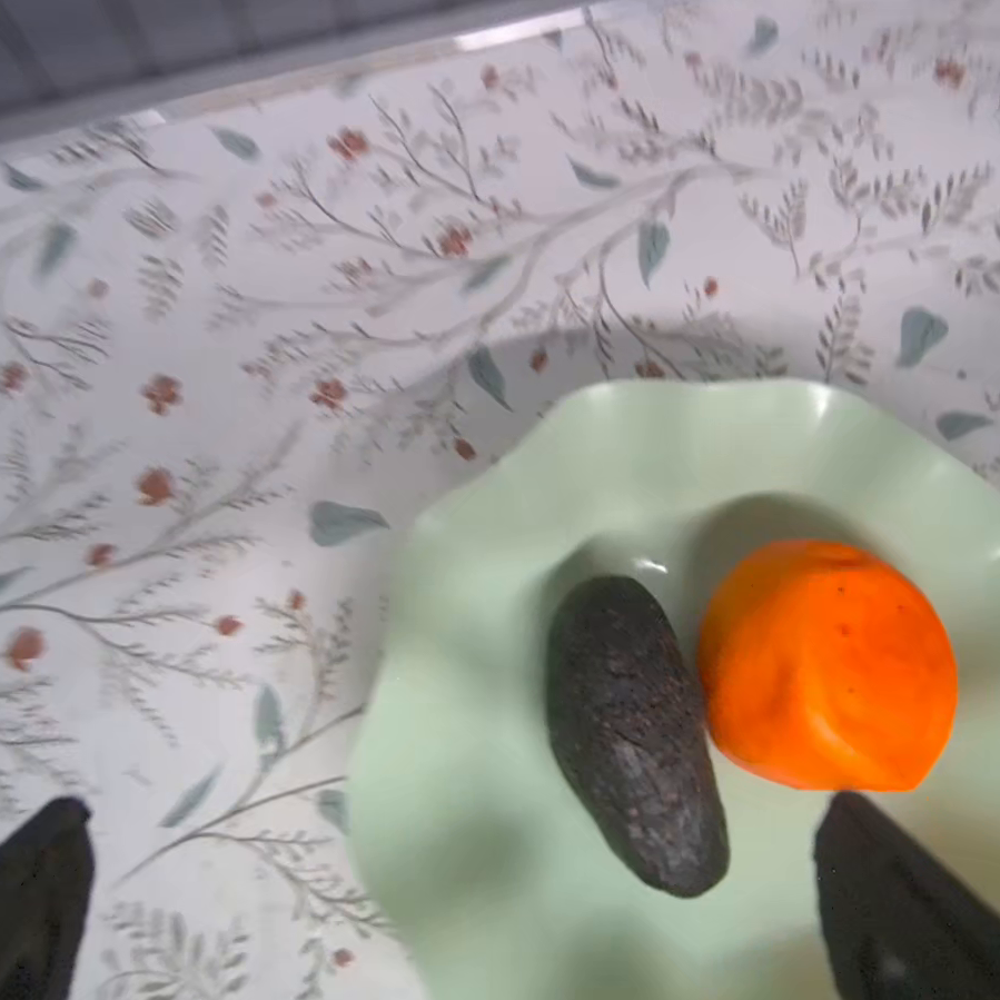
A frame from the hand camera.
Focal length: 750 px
In the camera image, is it false that the avocado isn't on the orange at column 824, row 656's right?
[A] yes
[B] no
-> B
Which way should the orange at column 824, row 656 slide to reach the farther side edge of the photo, right or left?
[A] left
[B] right
-> A
